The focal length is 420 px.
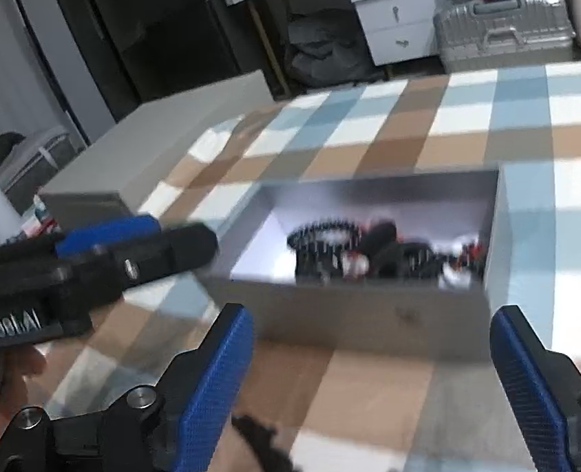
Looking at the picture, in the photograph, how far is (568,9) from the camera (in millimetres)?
1166

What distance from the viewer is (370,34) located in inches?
64.39

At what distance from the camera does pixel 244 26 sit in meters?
1.992

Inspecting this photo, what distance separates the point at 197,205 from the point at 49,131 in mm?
1626

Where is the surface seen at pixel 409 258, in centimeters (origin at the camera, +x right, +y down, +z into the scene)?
(7.1, 1.4, 24.8)

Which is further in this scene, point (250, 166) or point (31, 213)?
point (31, 213)

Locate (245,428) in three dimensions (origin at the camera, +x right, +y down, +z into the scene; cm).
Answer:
(-3.1, 11.6, 23.8)

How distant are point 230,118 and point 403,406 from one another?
1.865 ft

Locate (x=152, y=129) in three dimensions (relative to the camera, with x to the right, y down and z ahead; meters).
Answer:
(-0.254, -0.184, 0.720)

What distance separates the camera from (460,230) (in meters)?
0.267

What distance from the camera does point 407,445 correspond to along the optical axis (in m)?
0.190

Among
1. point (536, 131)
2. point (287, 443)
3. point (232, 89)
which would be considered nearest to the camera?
point (287, 443)

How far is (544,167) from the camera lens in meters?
0.296

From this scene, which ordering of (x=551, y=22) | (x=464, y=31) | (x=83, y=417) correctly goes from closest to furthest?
1. (x=83, y=417)
2. (x=551, y=22)
3. (x=464, y=31)

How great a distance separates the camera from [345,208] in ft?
0.985

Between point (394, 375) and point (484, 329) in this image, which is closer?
point (484, 329)

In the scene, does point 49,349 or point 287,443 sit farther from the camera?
point 49,349

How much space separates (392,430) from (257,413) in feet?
0.278

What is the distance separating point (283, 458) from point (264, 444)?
1.6cm

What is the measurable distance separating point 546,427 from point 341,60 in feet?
6.544

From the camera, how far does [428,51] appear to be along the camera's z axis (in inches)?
61.56

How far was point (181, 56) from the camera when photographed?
212.6cm

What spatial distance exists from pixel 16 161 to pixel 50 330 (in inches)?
75.93
